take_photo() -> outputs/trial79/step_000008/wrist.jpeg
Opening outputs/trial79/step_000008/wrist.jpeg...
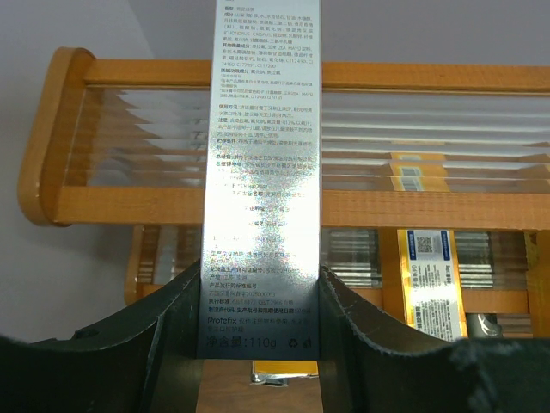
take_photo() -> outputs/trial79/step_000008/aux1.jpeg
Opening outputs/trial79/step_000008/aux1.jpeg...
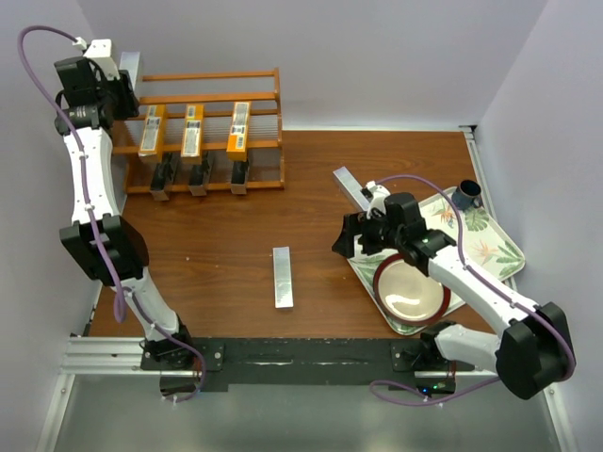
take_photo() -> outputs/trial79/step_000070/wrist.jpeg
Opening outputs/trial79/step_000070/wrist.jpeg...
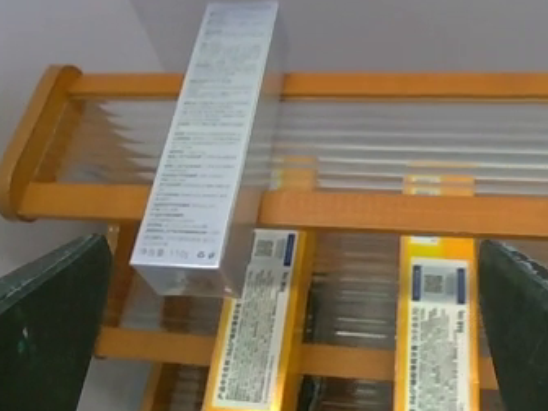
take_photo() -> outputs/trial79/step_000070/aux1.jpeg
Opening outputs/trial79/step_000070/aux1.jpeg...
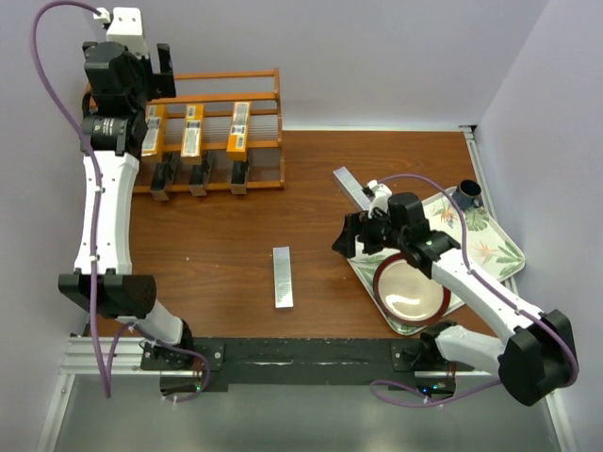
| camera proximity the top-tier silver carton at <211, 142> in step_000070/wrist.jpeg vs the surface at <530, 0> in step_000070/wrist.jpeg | top-tier silver carton at <211, 142> in step_000070/wrist.jpeg |
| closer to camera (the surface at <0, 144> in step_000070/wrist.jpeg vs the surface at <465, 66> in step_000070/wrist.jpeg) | surface at <0, 144> in step_000070/wrist.jpeg |
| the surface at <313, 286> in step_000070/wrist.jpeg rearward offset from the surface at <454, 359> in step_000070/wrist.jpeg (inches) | 3.4 |
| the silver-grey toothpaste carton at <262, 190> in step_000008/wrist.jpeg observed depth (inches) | 4.7 |
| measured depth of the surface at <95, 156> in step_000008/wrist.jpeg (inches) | 7.6 |
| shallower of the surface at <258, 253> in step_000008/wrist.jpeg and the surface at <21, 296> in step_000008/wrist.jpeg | surface at <258, 253> in step_000008/wrist.jpeg |
